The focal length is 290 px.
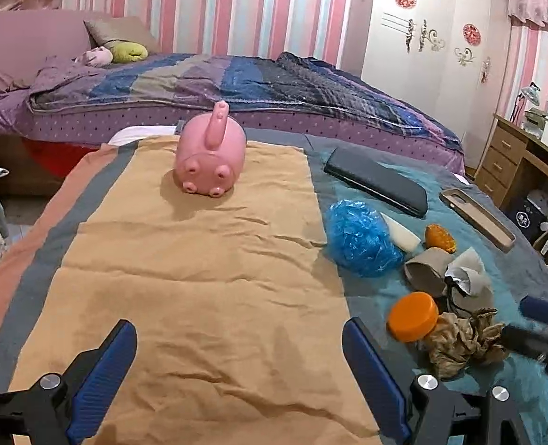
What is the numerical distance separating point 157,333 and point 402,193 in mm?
345

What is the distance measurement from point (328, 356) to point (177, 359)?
9.4cm

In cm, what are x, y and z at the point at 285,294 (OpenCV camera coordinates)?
(0.9, 5.2, 20.7)

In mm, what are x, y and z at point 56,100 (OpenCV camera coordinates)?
(-758, -469, 763)

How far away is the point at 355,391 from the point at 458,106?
2.887 m

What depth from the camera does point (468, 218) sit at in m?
0.375

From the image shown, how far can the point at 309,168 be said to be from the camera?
0.382 meters

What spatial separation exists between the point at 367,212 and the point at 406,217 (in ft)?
0.466

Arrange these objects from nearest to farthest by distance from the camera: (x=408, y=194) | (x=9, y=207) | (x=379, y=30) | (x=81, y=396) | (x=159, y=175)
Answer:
(x=81, y=396), (x=159, y=175), (x=408, y=194), (x=9, y=207), (x=379, y=30)

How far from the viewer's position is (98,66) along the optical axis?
3.989 ft

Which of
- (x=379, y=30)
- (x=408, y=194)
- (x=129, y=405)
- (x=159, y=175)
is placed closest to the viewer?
(x=129, y=405)

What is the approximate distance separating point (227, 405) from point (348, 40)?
2.935 meters

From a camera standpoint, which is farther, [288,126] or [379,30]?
[379,30]

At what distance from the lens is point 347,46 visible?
233.3cm

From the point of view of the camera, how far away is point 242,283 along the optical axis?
0.679ft

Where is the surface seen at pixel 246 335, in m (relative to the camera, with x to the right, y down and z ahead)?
(-0.016, 0.070, 0.170)

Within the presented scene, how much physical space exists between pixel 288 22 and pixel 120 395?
2.929 meters

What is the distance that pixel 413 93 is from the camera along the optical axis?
211.7 centimetres

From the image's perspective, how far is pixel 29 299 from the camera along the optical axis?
0.483 ft

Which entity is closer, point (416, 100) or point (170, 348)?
point (170, 348)

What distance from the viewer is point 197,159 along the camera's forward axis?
272 millimetres

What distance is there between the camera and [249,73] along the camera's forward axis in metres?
1.078

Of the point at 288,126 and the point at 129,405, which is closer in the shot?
the point at 129,405
